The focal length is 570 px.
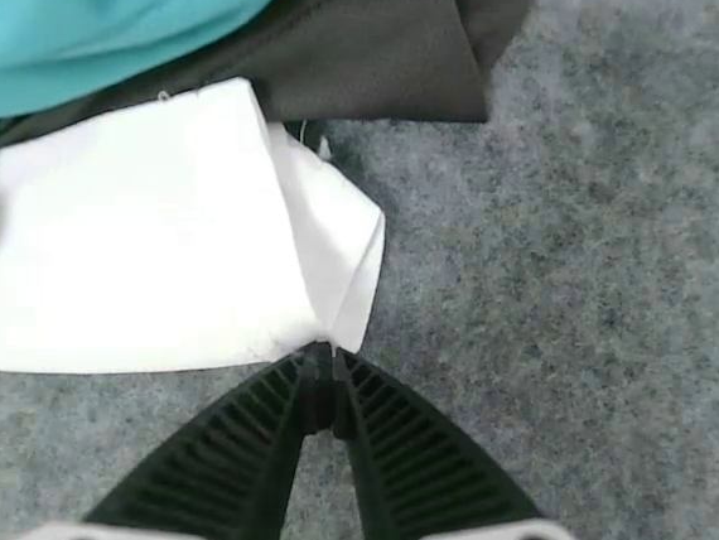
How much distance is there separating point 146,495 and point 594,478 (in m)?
0.103

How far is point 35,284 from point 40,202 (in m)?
0.019

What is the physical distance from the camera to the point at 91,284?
12.9cm

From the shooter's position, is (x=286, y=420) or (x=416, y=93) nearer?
(x=286, y=420)

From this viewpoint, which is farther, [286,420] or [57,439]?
[57,439]

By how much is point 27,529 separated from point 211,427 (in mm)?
70

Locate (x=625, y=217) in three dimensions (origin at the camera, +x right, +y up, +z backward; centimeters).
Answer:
(6.6, 1.3, -14.1)

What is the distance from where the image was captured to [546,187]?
0.463ft

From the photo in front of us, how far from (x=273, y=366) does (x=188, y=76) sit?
7.1 centimetres

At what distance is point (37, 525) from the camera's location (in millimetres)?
133

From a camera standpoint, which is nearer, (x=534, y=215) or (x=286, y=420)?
(x=286, y=420)

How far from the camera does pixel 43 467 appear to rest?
0.442 ft

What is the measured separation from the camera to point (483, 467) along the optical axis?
0.090 meters

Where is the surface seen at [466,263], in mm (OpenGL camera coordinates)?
(26, 2, -139)

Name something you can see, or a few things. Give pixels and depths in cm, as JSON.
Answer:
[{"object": "white shirt", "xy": [146, 241], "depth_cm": 12.9}]

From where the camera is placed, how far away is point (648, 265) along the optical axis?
140mm

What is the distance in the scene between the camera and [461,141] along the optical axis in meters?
0.142

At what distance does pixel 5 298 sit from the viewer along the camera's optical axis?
130 millimetres
